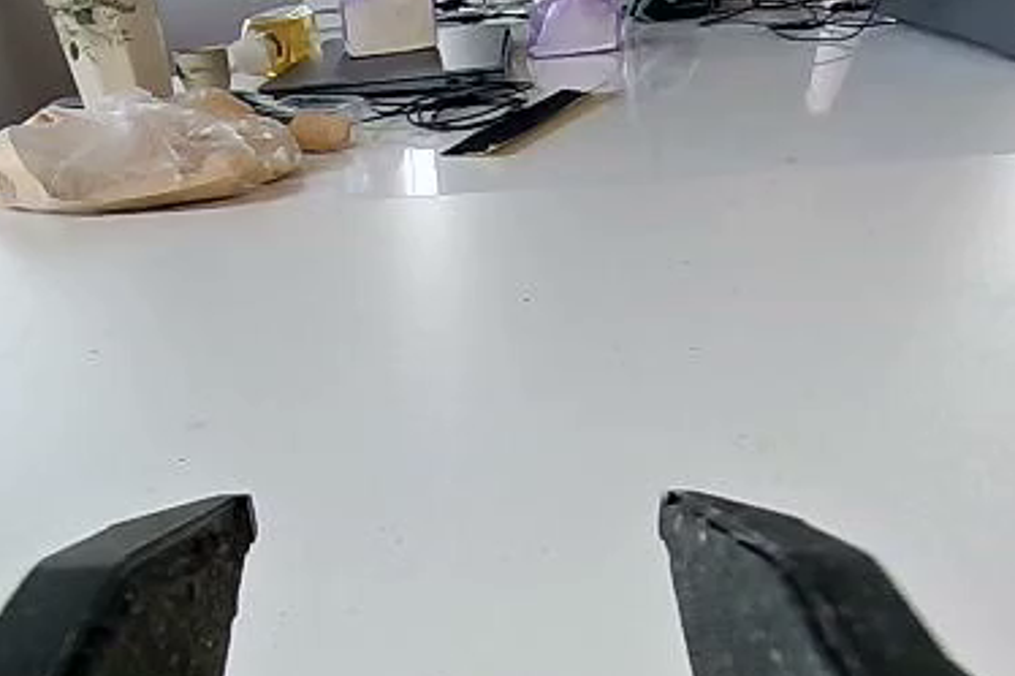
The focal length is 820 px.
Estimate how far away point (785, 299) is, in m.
0.357
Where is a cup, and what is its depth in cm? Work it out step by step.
Position in the image: (104, 6)
Opposite edges: (55, 24), (156, 4)
Span in pixels = √((156 − 55)² + (24 − 4)²) = 103 px
Real span ≈ 7.9 cm
Distance from the camera = focal length × real span ÷ span in pixels = 820 × 7.9 ÷ 103 = 62.9 cm
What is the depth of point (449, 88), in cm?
79.8
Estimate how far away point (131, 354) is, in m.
0.380
